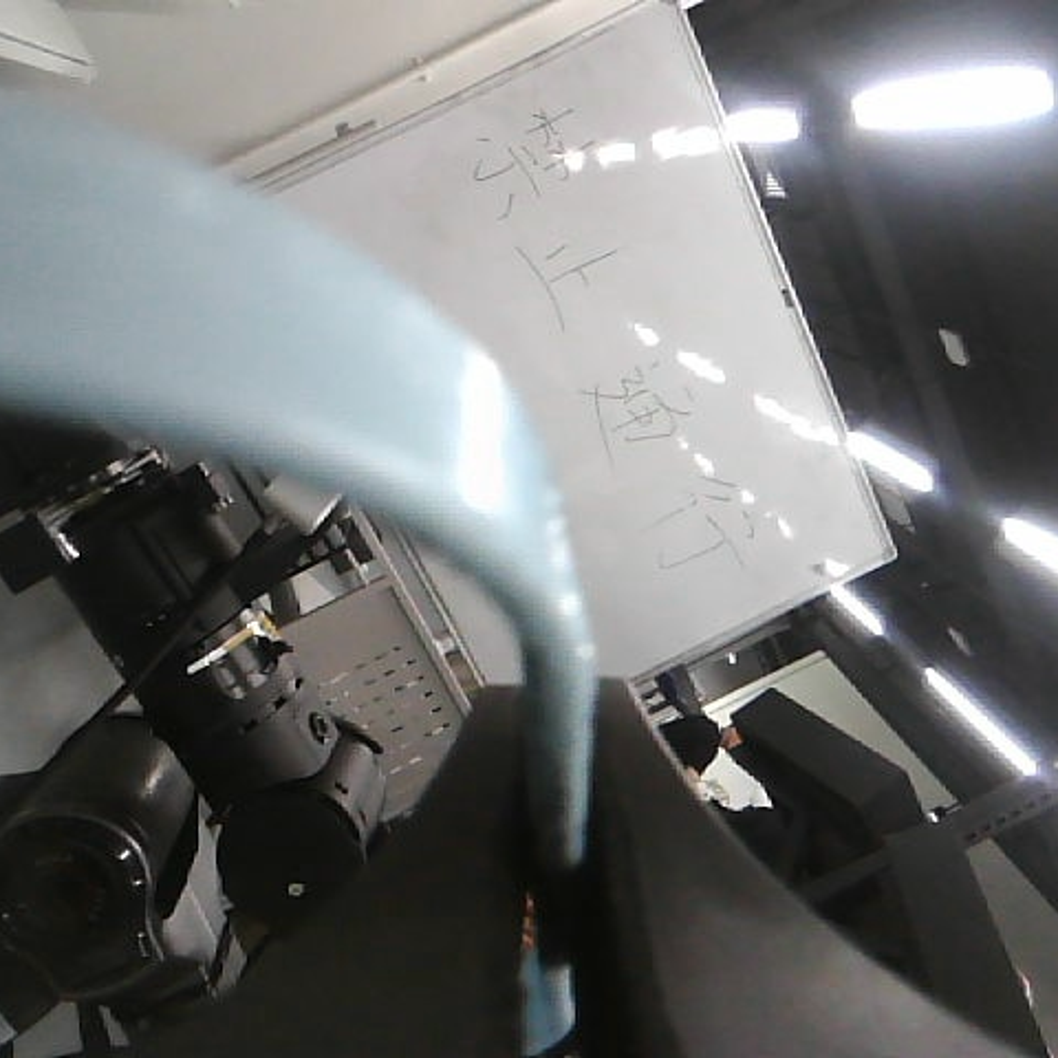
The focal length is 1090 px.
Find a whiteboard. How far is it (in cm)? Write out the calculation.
Pixel: (569, 203)
Opposite edges: (471, 91), (722, 640)
Apparent size = sqrt((722 - 471)**2 + (640 - 91)**2) = 604 px
Real size ~ 114.5 cm
Distance from the camera = focal length * real size / apparent size = 1090 * 114.5 / 604 = 206.6 cm
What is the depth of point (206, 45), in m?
2.132
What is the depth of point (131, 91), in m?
2.142
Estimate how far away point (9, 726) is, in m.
1.932
